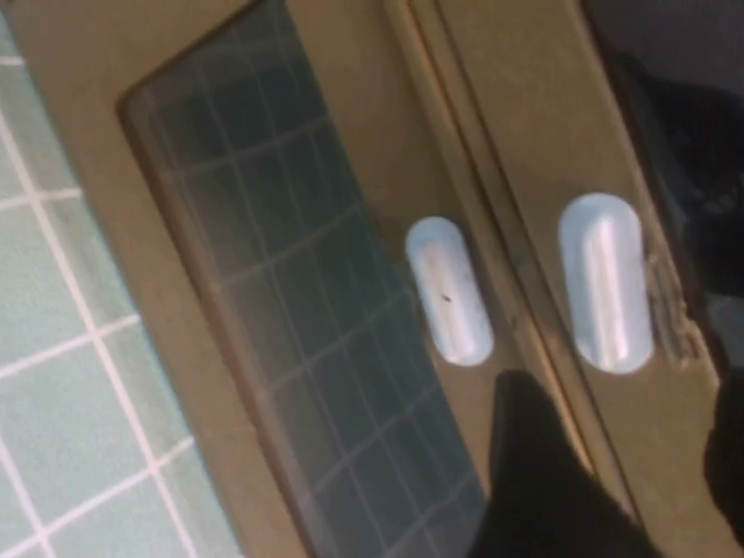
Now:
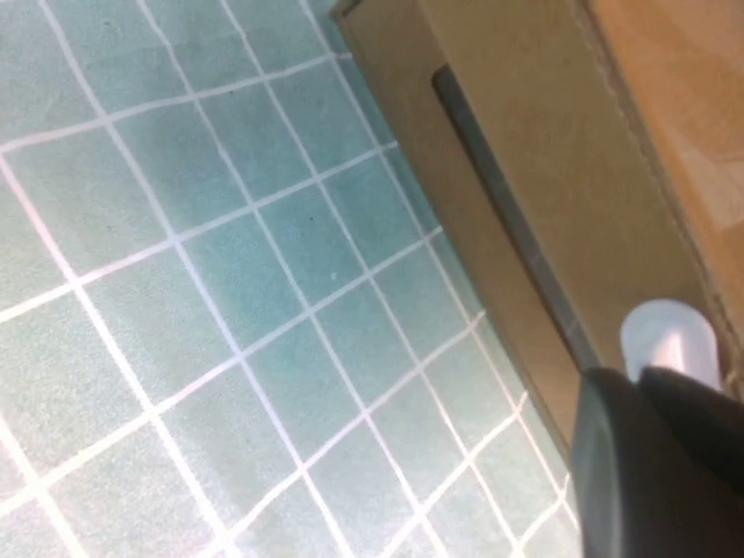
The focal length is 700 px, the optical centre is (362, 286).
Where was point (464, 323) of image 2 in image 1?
[147, 459]
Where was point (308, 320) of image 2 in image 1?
out of view
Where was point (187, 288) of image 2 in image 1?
out of view
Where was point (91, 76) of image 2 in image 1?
out of view
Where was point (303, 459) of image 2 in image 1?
out of view
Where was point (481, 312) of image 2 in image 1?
[183, 440]
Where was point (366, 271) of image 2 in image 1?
out of view
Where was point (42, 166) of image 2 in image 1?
out of view
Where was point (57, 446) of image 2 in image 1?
out of view
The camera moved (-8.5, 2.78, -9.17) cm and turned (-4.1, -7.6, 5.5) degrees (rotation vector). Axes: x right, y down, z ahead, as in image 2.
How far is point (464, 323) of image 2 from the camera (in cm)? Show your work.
In image 1: (147, 459)
Lens distortion: small
Corrected for the turn = (147, 459) rotated by (4.1, 7.6, -5.5) degrees = (262, 417)
Parallax in x = 262 − 464 = -202 px
Pixels from centre = 262 − 362 = -100 px
Depth = (focal length × move right − pixels from centre × move ahead) / parallax = (700 × (-8.5) − (-100) × (-9.17)) / (-202) = (-5950 − 917) / (-202) = -6867 / (-202) = 34.0 cm
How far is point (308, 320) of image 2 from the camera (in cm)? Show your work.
In image 1: out of view, so can't triangulate
Depth by eye ≈ 28.2 cm
